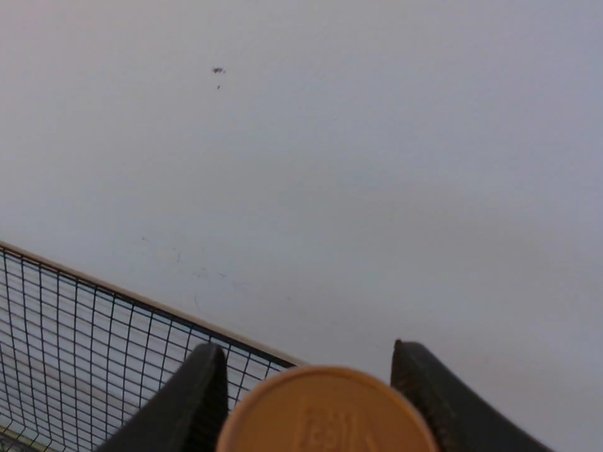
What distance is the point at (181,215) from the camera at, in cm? 32.5 centimetres
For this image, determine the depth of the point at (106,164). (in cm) 32.0 centimetres
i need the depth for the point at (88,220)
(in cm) 34.9 centimetres
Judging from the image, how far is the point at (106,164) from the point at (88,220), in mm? 48 millimetres
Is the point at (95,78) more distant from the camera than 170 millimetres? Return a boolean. True
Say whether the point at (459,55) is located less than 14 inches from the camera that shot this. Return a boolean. True
